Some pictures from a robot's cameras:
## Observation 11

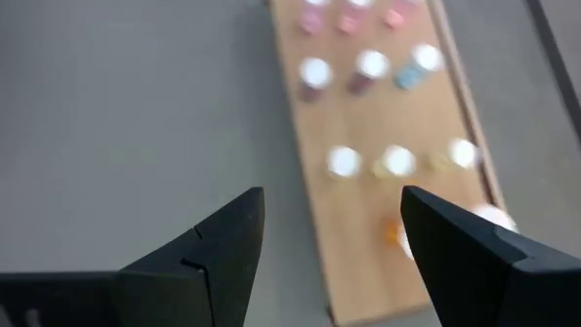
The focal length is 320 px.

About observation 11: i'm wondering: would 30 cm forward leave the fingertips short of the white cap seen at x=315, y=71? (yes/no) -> No
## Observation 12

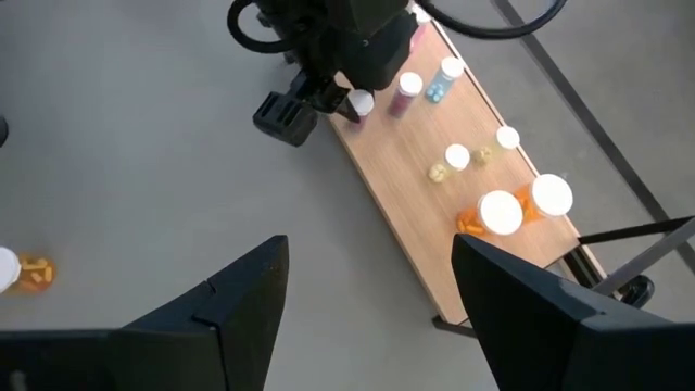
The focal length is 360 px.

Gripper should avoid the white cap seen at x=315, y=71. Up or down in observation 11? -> Down
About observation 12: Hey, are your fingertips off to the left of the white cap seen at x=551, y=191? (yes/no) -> Yes
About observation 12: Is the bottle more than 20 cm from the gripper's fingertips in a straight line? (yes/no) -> Yes
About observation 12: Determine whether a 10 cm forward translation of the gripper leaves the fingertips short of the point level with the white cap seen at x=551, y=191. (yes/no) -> Yes
